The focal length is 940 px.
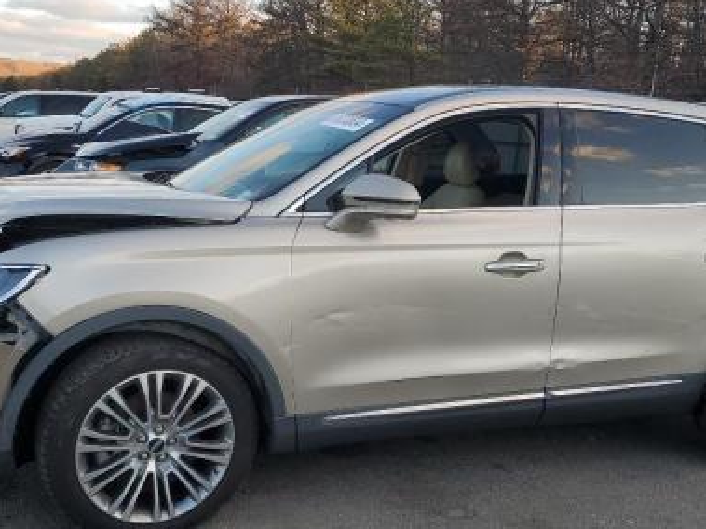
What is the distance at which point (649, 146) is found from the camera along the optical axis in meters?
4.46

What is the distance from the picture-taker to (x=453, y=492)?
165 inches

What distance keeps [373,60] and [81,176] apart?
47.0 meters

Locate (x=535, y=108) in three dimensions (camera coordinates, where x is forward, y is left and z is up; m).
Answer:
(4.26, -0.82, 0.70)

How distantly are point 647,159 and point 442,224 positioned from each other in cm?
119

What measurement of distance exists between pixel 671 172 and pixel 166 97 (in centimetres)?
1196

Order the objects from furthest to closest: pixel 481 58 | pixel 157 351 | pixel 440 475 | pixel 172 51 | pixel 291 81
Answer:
pixel 172 51, pixel 291 81, pixel 481 58, pixel 440 475, pixel 157 351

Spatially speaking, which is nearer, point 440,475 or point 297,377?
point 297,377

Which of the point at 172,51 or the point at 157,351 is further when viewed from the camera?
the point at 172,51

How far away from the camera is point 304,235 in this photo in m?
3.72

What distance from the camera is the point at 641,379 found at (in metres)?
4.36

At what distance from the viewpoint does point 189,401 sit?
359 cm

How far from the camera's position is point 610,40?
98.3 feet

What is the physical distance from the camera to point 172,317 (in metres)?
3.51

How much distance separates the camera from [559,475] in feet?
14.6

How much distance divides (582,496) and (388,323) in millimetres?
1286

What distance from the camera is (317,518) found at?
3.90 m

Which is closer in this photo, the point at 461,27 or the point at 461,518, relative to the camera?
the point at 461,518

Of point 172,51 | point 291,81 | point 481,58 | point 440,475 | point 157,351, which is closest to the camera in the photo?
point 157,351

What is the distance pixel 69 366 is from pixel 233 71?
62698 mm

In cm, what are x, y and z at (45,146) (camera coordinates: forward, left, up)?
(1472, 471, 180)

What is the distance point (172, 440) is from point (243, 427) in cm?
28

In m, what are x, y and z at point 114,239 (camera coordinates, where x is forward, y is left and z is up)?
(3.52, 0.88, 0.09)
